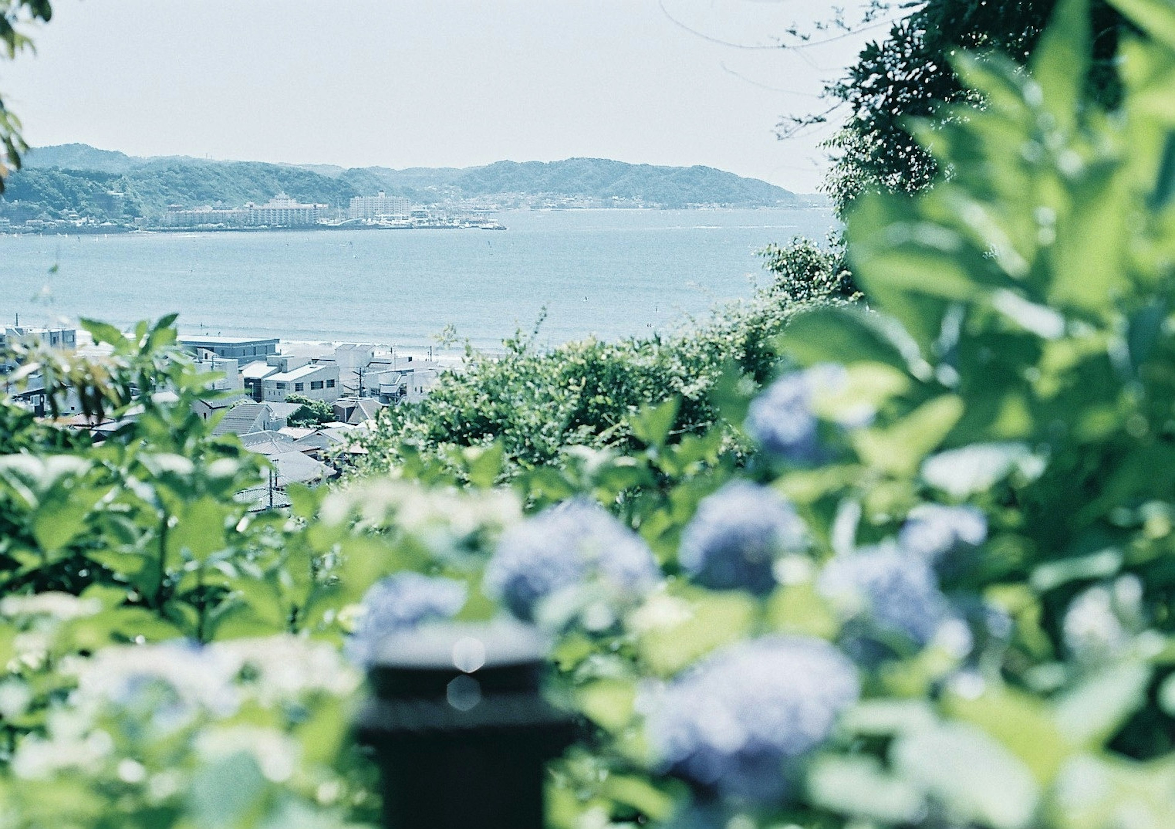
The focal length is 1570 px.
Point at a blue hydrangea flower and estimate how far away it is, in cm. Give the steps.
Position in the image: (751, 714)
Opposite edges: (662, 759), (852, 665)
Size in pixels = sqrt((852 - 662)^2 + (759 - 665)^2) = 212 px
Actual size ≈ 15.9 cm
Depth = focal length * actual size / size in pixels = 1570 * 15.9 / 212 = 117.8 cm
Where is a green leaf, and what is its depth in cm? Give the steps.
Position in the image: (845, 339)
Opposite edges: (777, 338), (917, 347)
Size in pixels = sqrt((917 - 777)^2 + (347 - 338)^2) = 140 px
Actual size ≈ 10.7 cm
Depth = focal length * actual size / size in pixels = 1570 * 10.7 / 140 = 120.0 cm
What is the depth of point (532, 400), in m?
1.53
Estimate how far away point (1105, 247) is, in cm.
118.8
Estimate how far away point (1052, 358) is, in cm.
119.3
